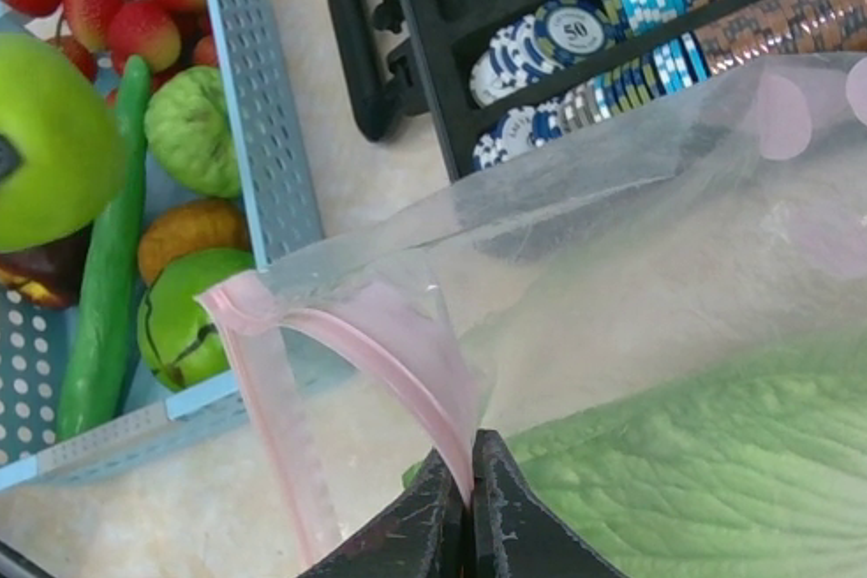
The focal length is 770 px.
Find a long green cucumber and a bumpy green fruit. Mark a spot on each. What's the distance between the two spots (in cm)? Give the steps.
Long green cucumber: at (99, 362), depth: about 42.6 cm
Bumpy green fruit: at (187, 131), depth: about 39.9 cm
Gap across the image: about 13.6 cm
Depth gap = 42.6 - 39.9 = 2.7 cm
Straight-line distance = sqrt(gap across the image^2 + depth gap^2) = sqrt(13.6^2 + 2.7^2) = 13.9 cm
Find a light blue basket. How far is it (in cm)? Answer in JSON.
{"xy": [0, 339], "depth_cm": 43.2}
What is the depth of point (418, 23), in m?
0.385
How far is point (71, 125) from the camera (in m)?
0.280
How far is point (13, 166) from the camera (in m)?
0.260
